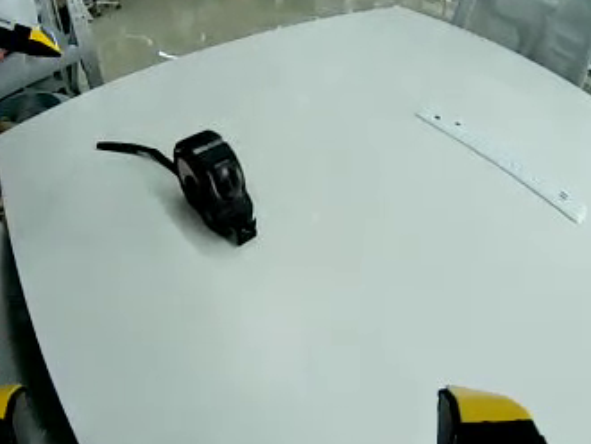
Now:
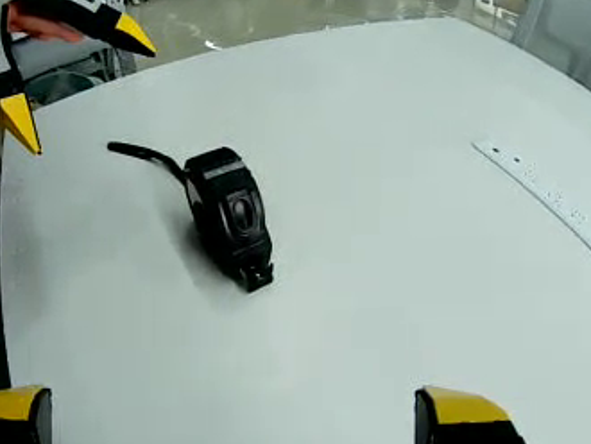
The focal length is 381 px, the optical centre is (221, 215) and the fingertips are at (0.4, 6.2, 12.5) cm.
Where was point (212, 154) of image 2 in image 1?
[197, 136]
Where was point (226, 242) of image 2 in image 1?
[216, 204]
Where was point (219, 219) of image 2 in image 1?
[209, 185]
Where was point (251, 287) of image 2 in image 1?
[239, 241]
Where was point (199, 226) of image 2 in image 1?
[190, 199]
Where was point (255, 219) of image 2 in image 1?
[238, 183]
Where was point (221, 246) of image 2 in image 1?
[211, 209]
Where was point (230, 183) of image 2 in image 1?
[216, 155]
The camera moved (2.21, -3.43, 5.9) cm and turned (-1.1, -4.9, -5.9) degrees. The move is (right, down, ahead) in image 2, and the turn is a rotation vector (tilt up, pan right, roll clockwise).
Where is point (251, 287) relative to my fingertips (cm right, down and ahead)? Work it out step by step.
Match in image 1: (239, 241)
Lens distortion: small
Corrected for the turn = (239, 241) rotated by (1.1, 4.9, 5.9) degrees = (269, 237)
Parallax in y = 237 - 287 = -50 px
Pixels from centre = 237 - 215 = 22 px
Depth = (focal length * move down - pixels from centre * move ahead) / parallax = (381 * (-3.43) - 22 * 5.9) / (-50) = (-1306.83 - 129.8) / (-50) = -1436.63 / (-50) = 28.7 cm
Right of the camera = (x - centre x) * depth / focal length = (251 - 221) * 28.7 / 381 = 2.3 cm
Down from the camera = (y - centre y) * depth / focal length = (287 - 215) * 28.7 / 381 = 5.4 cm
Offset = (right, down, depth) - fingertips = (2.3, 5.4, 28.7) - (0.4, 6.2, 12.5) = (1.9, -0.8, 16.2) cm
If I closed now, would that point be between the fingertips? no
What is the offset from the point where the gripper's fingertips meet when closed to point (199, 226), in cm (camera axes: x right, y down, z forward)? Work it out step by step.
Match in image 1: (190, 199)
Lens distortion: small
Corrected for the turn = (190, 199) rotated by (1.1, 4.9, 5.9) degrees = (225, 190)
Parallax in y = 190 - 226 = -36 px
Pixels from centre = 190 - 215 = -25 px
Depth = (focal length * move down - pixels from centre * move ahead) / parallax = (381 * (-3.43) - (-25) * 5.9) / (-36) = (-1306.83 - (-147.5)) / (-36) = -1159.33 / (-36) = 32.2 cm
Right of the camera = (x - centre x) * depth / focal length = (199 - 221) * 32.2 / 381 = -1.9 cm
Down from the camera = (y - centre y) * depth / focal length = (226 - 215) * 32.2 / 381 = 0.9 cm
Offset = (right, down, depth) - fingertips = (-1.9, 0.9, 32.2) - (0.4, 6.2, 12.5) = (-2.3, -5.3, 19.7) cm
If I closed now, would that point be between the fingertips? no
